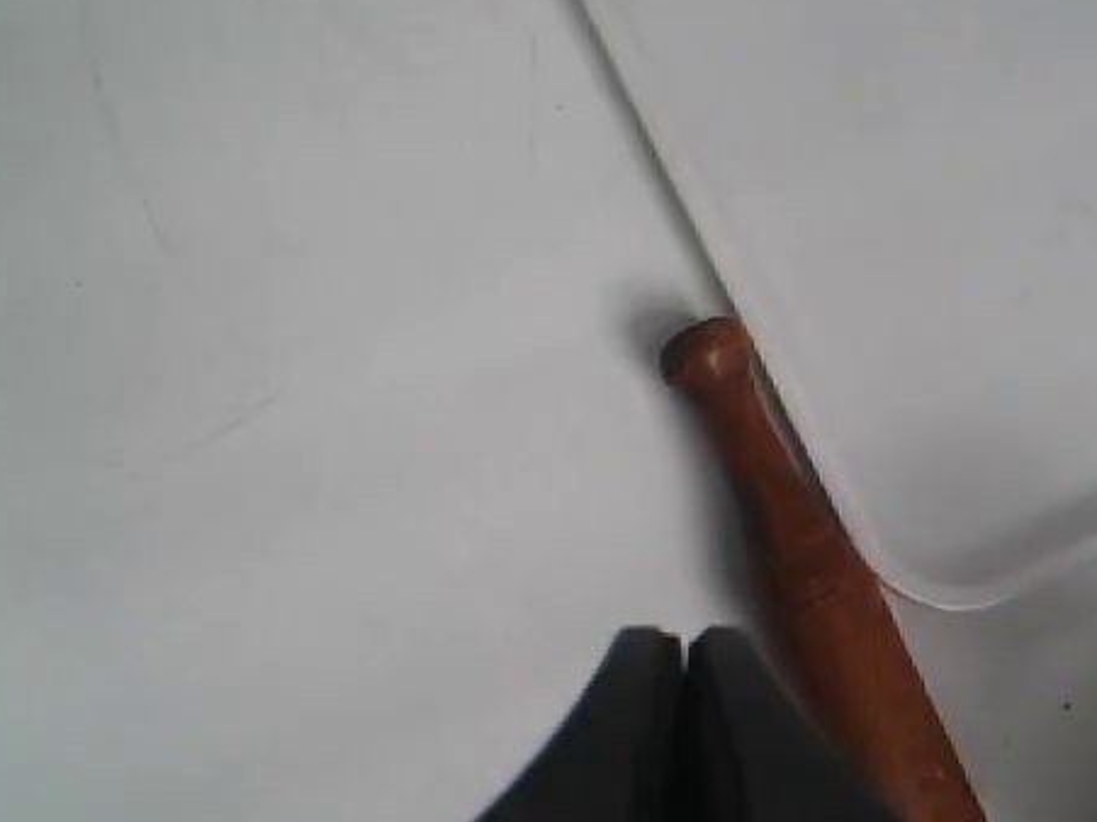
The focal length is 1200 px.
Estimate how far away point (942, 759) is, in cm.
29.5
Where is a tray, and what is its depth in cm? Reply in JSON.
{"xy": [986, 200], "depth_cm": 36.1}
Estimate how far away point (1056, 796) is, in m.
0.323
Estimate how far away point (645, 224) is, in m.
0.341
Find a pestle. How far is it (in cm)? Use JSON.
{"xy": [820, 592], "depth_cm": 29.7}
